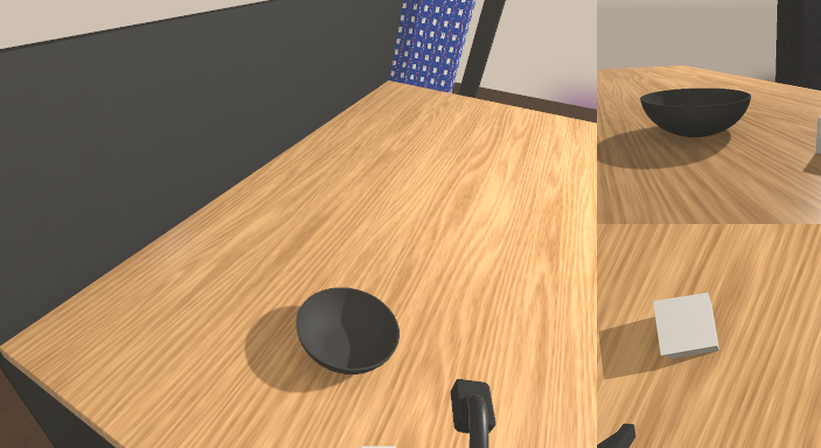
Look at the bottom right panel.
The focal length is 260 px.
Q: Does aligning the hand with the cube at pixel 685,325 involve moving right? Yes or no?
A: No
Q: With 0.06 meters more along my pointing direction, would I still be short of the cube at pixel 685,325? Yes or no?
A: Yes
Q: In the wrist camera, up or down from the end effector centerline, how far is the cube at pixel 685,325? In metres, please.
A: up 0.040
